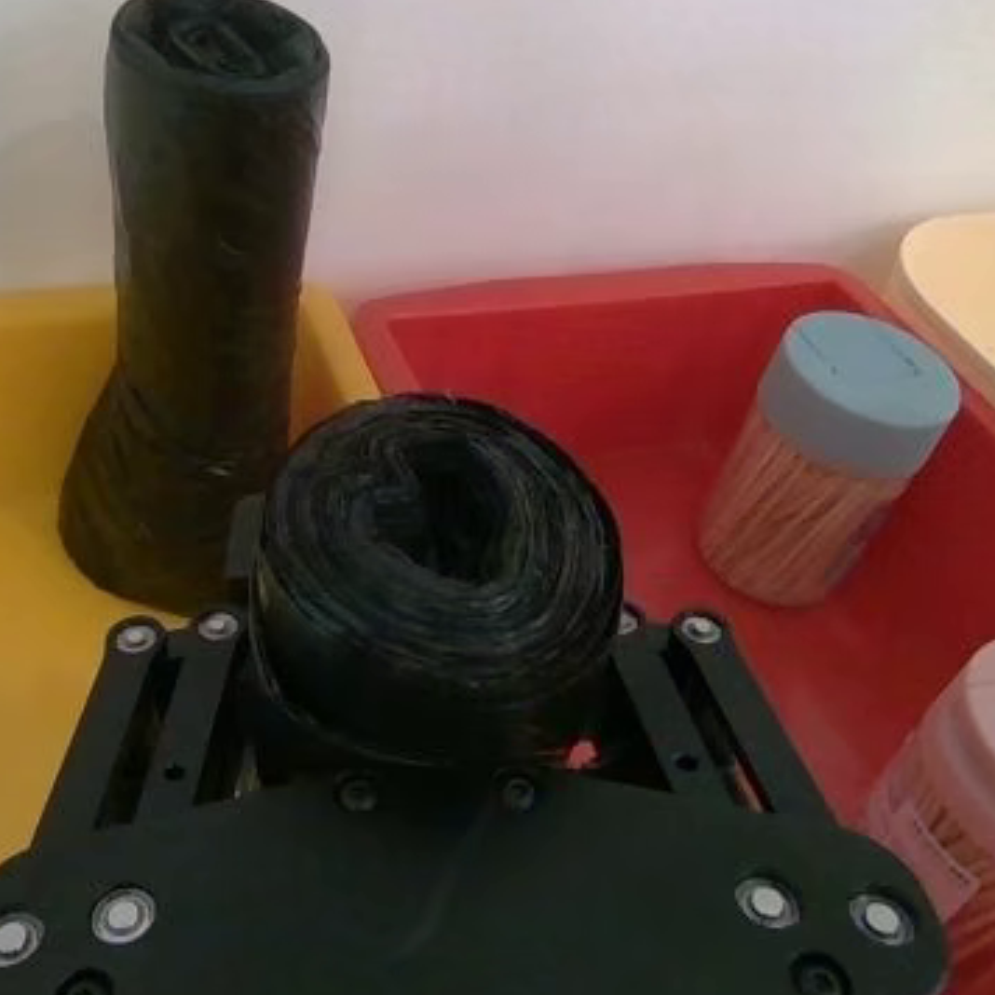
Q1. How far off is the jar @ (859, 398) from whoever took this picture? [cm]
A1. roughly 31.1 cm

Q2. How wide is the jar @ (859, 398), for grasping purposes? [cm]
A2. roughly 4.8 cm

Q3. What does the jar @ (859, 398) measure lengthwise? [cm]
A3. roughly 9.5 cm

